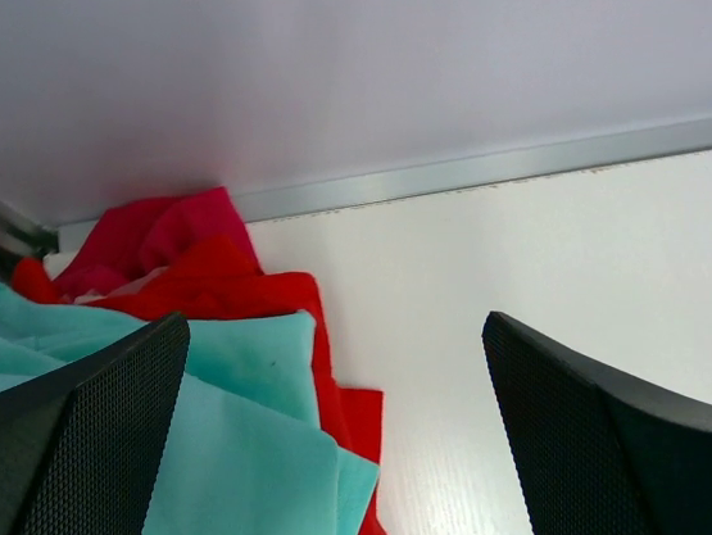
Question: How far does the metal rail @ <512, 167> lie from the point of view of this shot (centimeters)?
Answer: 34.9 cm

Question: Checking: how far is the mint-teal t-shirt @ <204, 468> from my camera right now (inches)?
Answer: 6.7 in

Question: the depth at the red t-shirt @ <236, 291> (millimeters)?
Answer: 239 mm

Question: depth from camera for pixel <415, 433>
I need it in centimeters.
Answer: 29.4 cm

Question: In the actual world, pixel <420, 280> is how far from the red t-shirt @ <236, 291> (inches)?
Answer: 5.0 in

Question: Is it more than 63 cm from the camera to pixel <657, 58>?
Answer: nope

